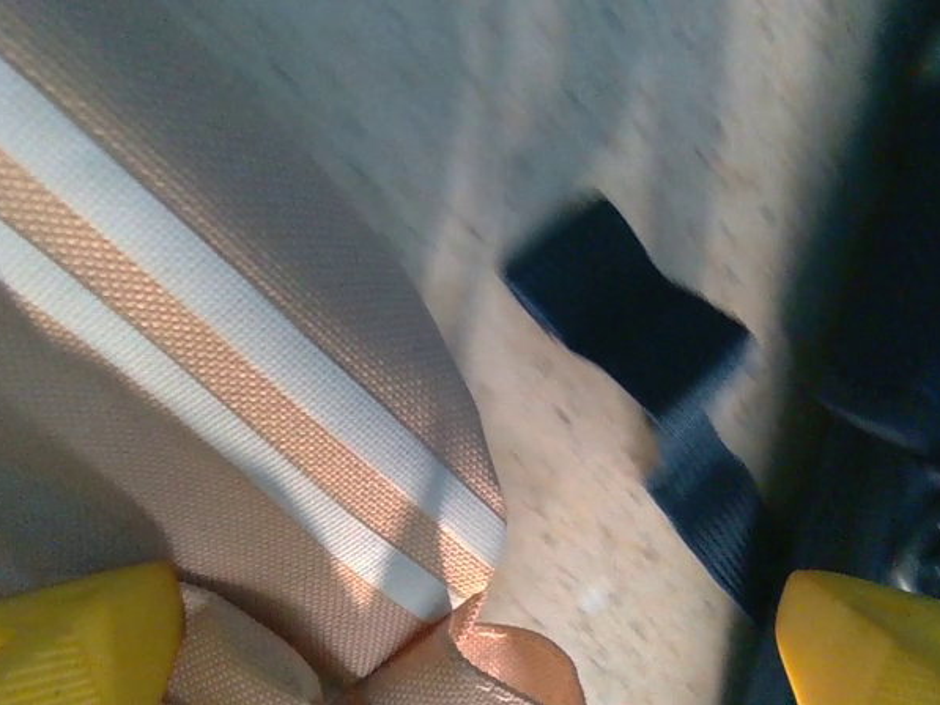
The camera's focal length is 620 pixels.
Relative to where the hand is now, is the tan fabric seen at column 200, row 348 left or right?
left
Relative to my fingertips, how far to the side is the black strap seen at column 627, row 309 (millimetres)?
27 mm right
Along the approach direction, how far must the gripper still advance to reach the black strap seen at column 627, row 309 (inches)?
1.5 in
